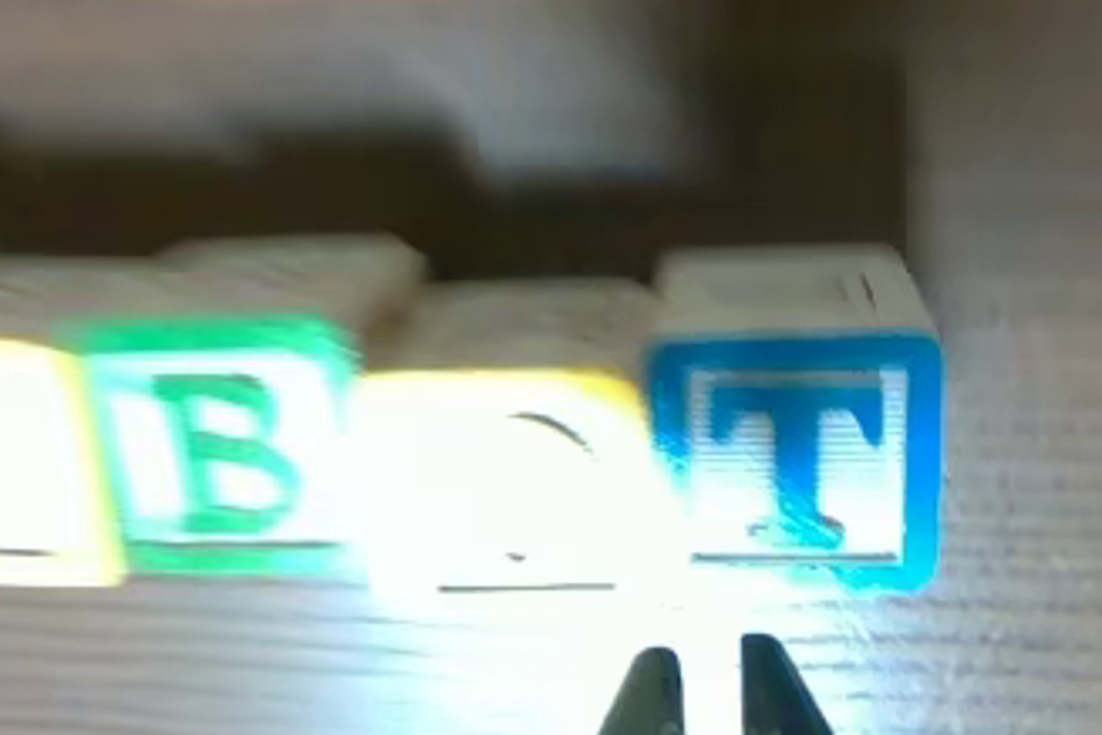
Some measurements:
Q1. Which way do you tap the green cube at (213, 392), right or left in this view, to close the gap between it and the block at (800, 369)?
A1. Right

Q2. To keep the green cube at (213, 392) from colliding with the block at (800, 369), which sideways direction in the image should it not be moved, left or right?
A2. Right

